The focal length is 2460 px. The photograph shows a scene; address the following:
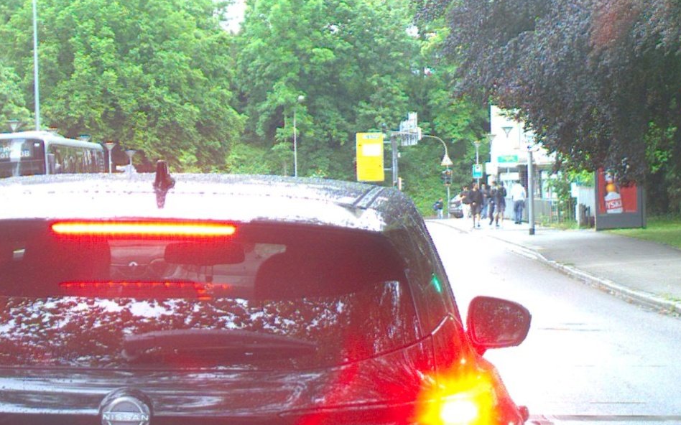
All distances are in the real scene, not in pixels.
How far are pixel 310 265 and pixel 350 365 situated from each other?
10.5 inches

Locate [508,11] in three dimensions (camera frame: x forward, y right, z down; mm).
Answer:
(58497, 3977, -4735)

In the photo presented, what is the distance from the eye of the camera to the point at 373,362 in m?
5.26

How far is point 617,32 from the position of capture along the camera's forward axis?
168ft

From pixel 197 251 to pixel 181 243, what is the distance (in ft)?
0.48

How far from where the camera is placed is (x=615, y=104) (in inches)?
2501

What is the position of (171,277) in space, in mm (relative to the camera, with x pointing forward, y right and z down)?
(5141, -353, 136)

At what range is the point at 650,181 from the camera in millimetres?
69528

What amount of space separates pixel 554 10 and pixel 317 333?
57.3m

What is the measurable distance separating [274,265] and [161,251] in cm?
34

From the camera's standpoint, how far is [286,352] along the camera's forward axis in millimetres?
5255

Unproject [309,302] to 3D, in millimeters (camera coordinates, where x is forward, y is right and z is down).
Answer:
(5371, -66, 196)

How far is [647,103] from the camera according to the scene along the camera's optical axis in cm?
5728

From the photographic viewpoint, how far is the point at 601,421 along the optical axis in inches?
695

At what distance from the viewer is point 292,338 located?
5.32 meters

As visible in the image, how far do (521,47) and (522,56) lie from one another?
0.20 m

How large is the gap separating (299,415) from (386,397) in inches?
7.7

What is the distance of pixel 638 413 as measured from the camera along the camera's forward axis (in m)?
18.6
